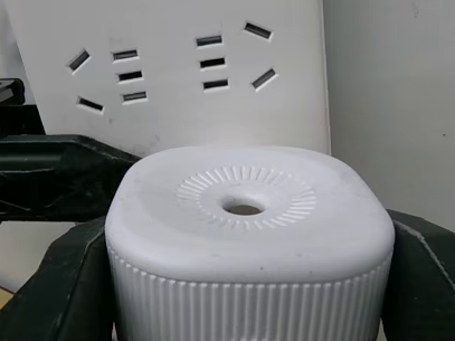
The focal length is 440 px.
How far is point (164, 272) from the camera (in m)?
0.069
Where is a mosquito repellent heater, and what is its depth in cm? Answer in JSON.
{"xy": [250, 252], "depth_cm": 6.9}
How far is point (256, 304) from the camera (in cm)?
6.8
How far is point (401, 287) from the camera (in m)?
0.080
